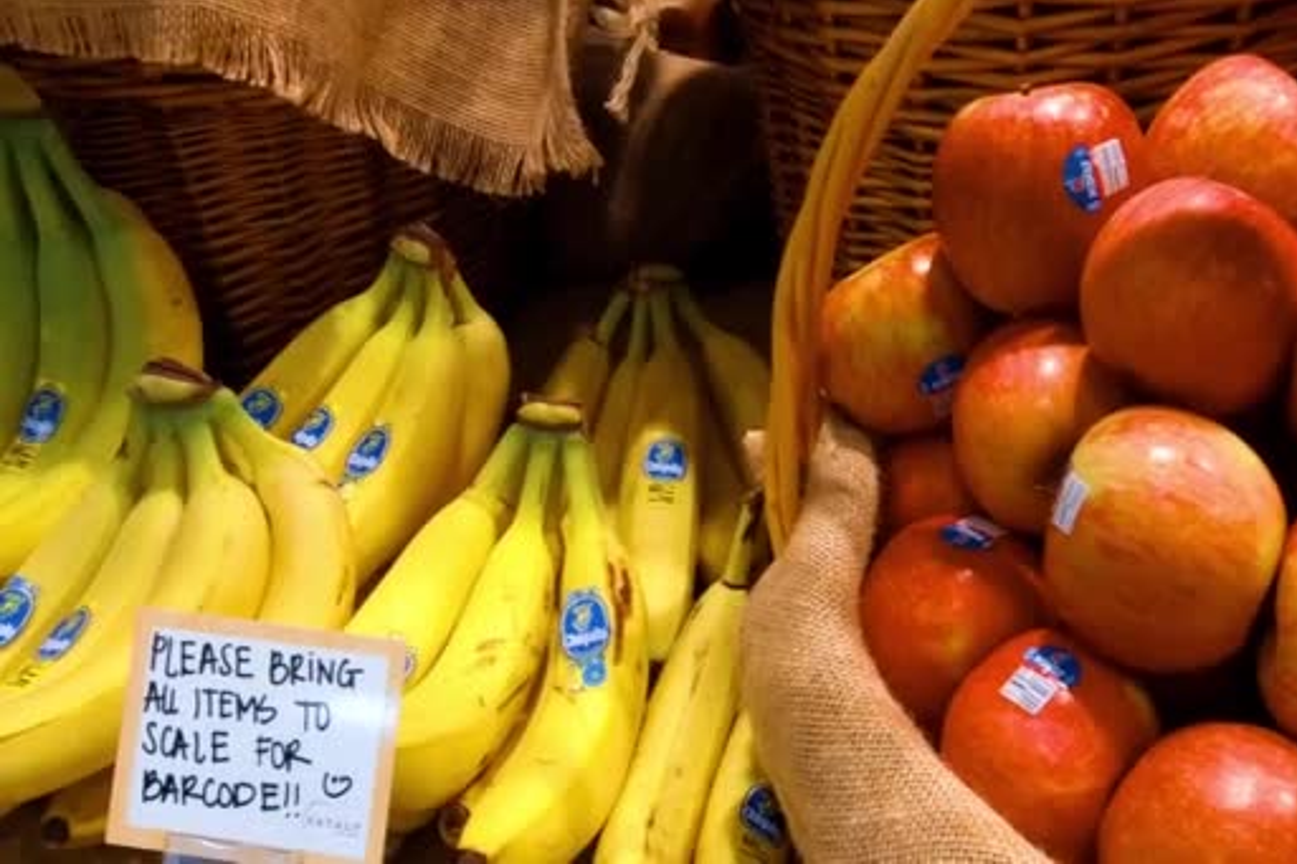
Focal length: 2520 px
<question>how long the blue sticker on banana at 586,634 is? Measure in cm.</question>
<answer>3.5</answer>
<question>Which lies at the greater depth: the red apple at 1164,540 or the blue sticker on banana at 586,634?</question>
<answer>blue sticker on banana</answer>
<question>How wide must the gripper open to fit around the yellow banana at 482,654? Measure in cm.</question>
<answer>3.3</answer>
<question>Across, is the red apple at 1164,540 bigger than 16 cm? (Y/N)</question>
<answer>N</answer>
